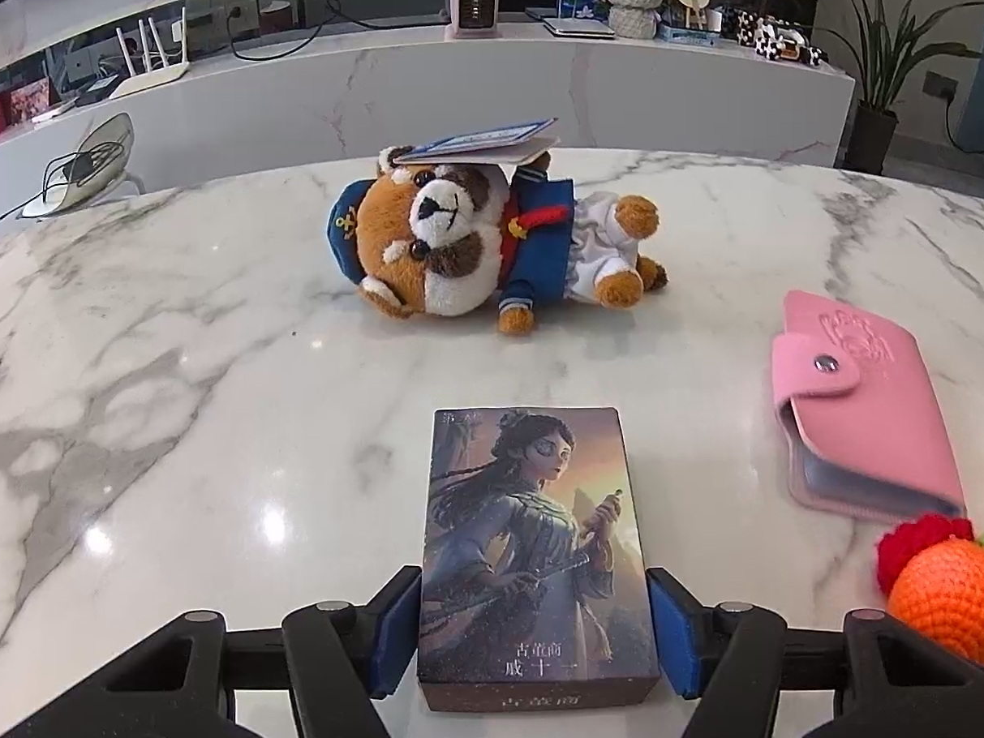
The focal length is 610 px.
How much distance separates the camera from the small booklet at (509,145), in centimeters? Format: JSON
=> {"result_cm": 19.8}
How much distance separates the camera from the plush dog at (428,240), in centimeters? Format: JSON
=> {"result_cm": 21.0}
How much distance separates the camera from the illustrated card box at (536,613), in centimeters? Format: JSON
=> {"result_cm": 12.8}
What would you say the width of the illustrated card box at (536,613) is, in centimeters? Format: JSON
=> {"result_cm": 5.1}
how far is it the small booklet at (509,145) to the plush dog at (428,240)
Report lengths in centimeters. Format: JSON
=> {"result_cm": 4.5}
